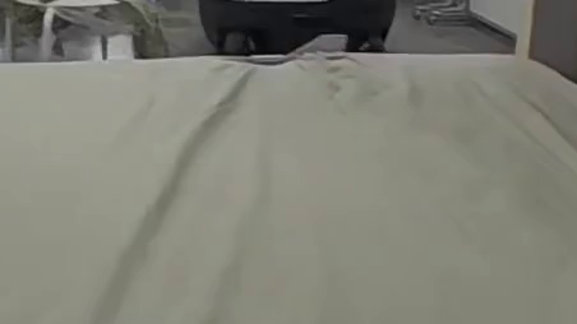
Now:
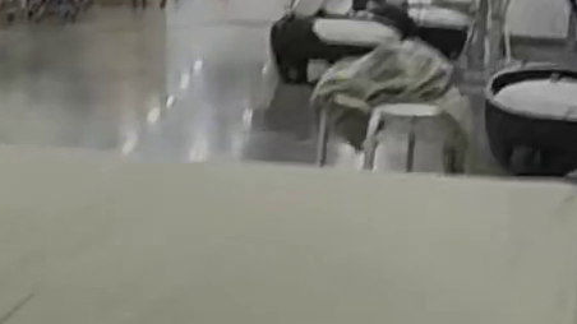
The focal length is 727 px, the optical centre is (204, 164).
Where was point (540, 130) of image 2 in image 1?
[249, 15]
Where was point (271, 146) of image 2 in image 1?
out of view
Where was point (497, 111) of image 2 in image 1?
[208, 0]
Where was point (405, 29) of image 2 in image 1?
out of view
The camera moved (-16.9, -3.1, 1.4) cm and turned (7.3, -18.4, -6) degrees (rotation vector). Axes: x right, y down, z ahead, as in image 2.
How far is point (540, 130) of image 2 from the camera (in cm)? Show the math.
Same point in image 1: (249, 15)
Lens distortion: too large to triangulate
Depth by eye ≈ 229.6 cm
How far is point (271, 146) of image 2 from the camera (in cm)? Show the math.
Same point in image 1: out of view, so can't triangulate
Depth by eye ≈ 300.1 cm
